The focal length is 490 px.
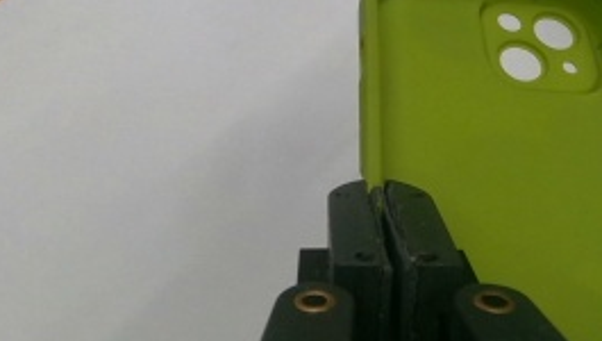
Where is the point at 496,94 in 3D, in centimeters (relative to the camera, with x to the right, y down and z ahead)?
(4.8, -1.9, 12.0)

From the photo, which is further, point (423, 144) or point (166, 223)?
point (166, 223)

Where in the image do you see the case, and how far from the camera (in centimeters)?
[525, 171], 10.6 centimeters

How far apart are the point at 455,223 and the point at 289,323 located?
0.157 ft

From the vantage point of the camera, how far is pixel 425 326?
0.237 ft

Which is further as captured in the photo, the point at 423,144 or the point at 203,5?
the point at 203,5

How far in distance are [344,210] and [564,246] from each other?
0.151ft

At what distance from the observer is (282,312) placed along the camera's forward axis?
2.68 inches

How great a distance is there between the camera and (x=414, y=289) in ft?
0.236

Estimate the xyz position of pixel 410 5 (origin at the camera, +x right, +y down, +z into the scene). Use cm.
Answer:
(3.0, -4.6, 13.7)

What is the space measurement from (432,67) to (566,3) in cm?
5.3

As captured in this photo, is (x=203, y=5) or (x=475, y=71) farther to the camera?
(x=203, y=5)

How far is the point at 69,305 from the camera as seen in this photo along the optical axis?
208mm

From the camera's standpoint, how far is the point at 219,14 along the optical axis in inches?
11.90

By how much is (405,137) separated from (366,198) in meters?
0.022

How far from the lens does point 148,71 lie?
282 millimetres

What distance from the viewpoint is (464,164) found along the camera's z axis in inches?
4.20

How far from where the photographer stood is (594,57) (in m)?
0.131
